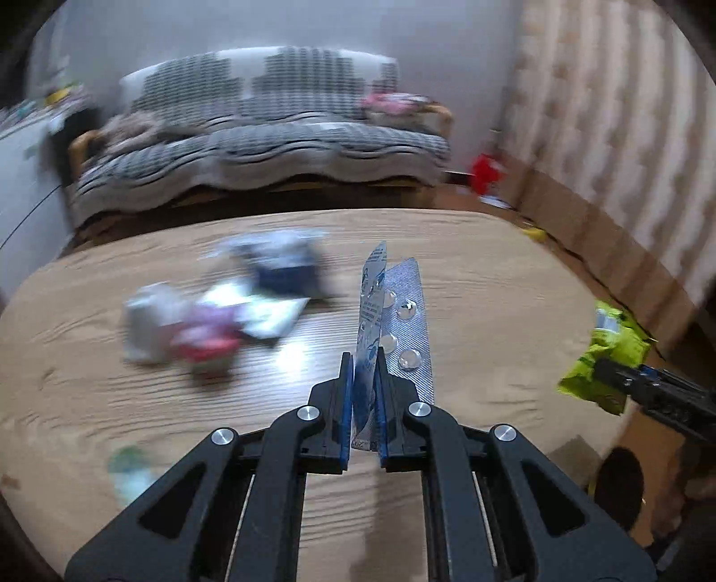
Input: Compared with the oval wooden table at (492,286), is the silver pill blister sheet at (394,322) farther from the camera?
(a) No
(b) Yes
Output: a
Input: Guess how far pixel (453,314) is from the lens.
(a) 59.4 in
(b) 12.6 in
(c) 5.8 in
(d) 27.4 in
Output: b
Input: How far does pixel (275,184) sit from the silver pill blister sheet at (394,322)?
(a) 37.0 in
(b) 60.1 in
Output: a
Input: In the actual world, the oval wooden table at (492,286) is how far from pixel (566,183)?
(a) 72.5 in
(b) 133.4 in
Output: a
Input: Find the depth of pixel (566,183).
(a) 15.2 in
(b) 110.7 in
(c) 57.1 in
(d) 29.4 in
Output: c
